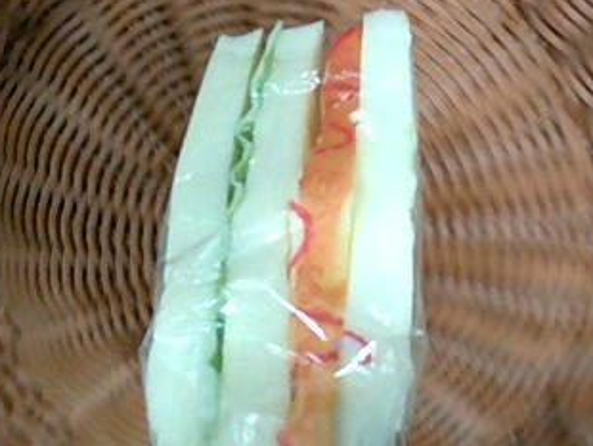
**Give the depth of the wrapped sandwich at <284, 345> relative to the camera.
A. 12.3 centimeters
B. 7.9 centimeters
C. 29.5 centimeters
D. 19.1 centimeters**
A. 12.3 centimeters

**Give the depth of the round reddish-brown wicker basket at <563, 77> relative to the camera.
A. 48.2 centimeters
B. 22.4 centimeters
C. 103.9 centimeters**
B. 22.4 centimeters

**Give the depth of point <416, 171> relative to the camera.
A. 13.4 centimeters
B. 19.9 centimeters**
A. 13.4 centimeters

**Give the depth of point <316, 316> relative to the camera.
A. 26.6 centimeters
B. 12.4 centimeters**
B. 12.4 centimeters

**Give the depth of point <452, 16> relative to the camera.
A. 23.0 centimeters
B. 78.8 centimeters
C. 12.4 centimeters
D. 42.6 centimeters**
A. 23.0 centimeters

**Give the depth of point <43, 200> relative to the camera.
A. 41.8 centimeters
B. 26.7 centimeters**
B. 26.7 centimeters

